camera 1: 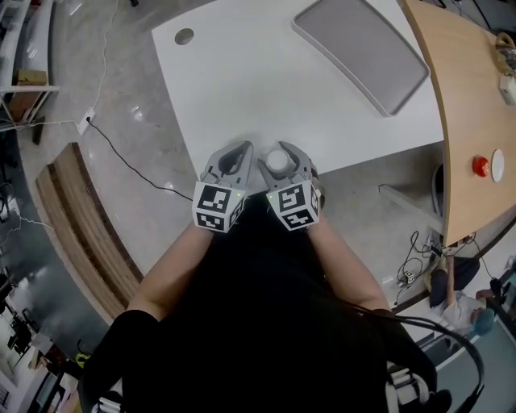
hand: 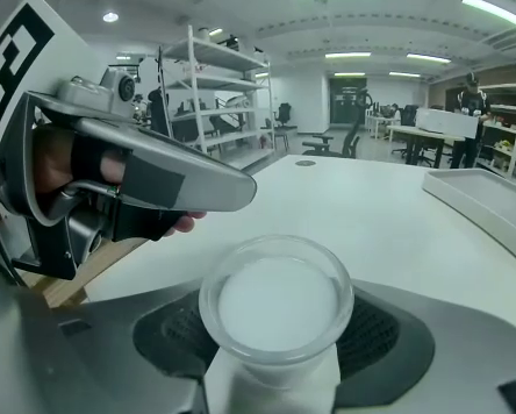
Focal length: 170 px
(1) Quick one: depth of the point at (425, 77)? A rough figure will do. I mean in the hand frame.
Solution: about 3.4 m
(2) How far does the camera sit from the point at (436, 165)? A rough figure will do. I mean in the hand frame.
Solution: about 1.5 m
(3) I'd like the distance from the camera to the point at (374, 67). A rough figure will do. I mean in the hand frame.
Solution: about 4.0 m
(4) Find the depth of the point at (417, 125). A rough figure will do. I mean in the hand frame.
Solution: about 1.5 m
